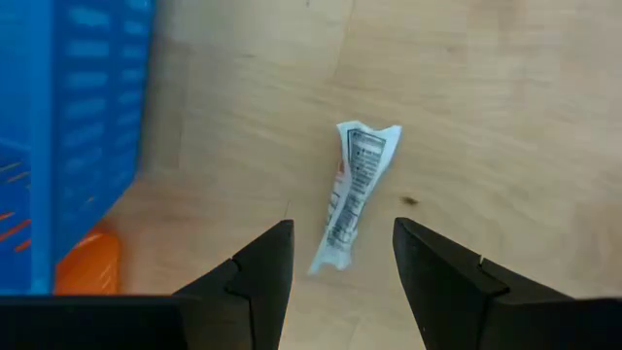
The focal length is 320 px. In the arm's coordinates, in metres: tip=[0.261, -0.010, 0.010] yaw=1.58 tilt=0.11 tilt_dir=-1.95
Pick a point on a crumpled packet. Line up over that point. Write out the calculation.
Crumpled packet: at (352, 194)
Going straight down, the gripper lands at: (341, 215)
Gap right in the picture ≈ 0.004 m
Gap up in the picture ≈ 0.008 m
Picture right, in the arm's axes = (cos(yaw), sin(yaw)) = (cos(1.58), sin(1.58)) = (-0.009, 1.000)
Picture up, in the arm's axes = (-sin(yaw), cos(yaw)) = (-1.000, -0.009)
Move = gap right · picture right + gap up · picture up = 0.004 · (-0.009, 1.000) + 0.008 · (-1.000, -0.009) = (-0.008, 0.004) m
New position = tip + move = (0.261, -0.010) + (-0.008, 0.004) = (0.253, -0.006) m
Distance to move = √((-0.008)² + 0.004²) = 0.009 m
Lined up already (within 0.02 m)? 0.009 < 0.02, so yes
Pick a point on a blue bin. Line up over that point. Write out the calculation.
Blue bin: at (67, 126)
Going straight down, the gripper lands at: (341, 215)
Gap right in the picture ≈ -0.064 m
Gap up in the picture ≈ 0.040 m
Picture right, in the arm's axes = (cos(yaw), sin(yaw)) = (cos(1.58), sin(1.58)) = (-0.009, 1.000)
Picture up, in the arm's axes = (-sin(yaw), cos(yaw)) = (-1.000, -0.009)
Move = gap right · picture right + gap up · picture up = -0.064 · (-0.009, 1.000) + 0.040 · (-1.000, -0.009) = (-0.039, -0.064) m
New position = tip + move = (0.261, -0.010) + (-0.039, -0.064) = (0.222, -0.074) m
Distance to move = √((-0.039)² + (-0.064)²) = 0.075 m
Lined up already (within 0.02 m)? 0.075 ≥ 0.02, so no
